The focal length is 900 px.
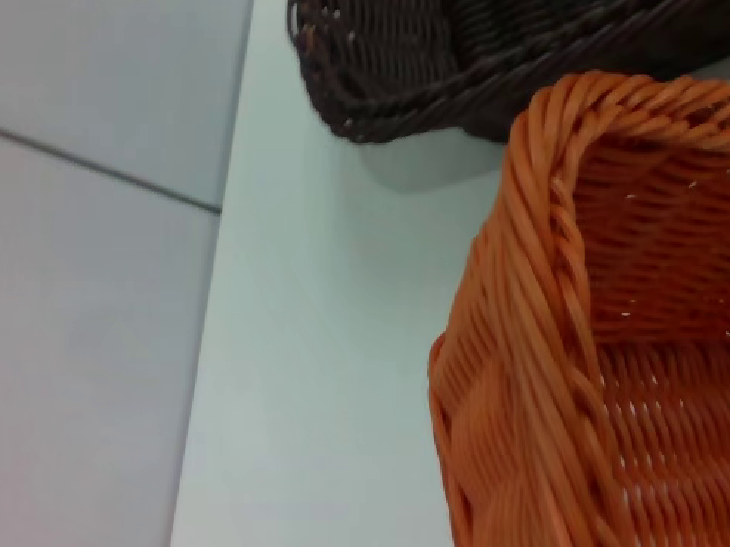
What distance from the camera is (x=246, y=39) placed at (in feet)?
1.89

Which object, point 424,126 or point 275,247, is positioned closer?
point 424,126

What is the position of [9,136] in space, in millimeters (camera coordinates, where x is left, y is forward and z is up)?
(178, 447, 69)

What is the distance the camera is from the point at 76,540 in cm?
45.6

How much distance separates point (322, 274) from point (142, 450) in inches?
5.48

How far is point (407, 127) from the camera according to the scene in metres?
0.35

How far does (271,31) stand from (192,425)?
0.780ft

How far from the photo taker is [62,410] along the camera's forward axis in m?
0.46

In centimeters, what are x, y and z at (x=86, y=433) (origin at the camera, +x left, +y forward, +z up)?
(14.3, 46.5, -8.3)

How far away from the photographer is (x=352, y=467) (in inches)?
17.23

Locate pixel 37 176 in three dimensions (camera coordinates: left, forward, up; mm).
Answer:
(168, 457, 50)

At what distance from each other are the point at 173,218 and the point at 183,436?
0.13m

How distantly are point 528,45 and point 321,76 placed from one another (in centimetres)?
9.6

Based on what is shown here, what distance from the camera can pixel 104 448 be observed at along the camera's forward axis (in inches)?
18.63

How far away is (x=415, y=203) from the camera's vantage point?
0.45m

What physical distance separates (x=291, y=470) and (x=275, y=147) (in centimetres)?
18.3

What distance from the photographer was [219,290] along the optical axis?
0.52 metres

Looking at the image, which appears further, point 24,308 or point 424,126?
point 24,308

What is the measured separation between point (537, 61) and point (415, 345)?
0.523ft

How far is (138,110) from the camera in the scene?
50.9cm

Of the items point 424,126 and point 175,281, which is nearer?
point 424,126
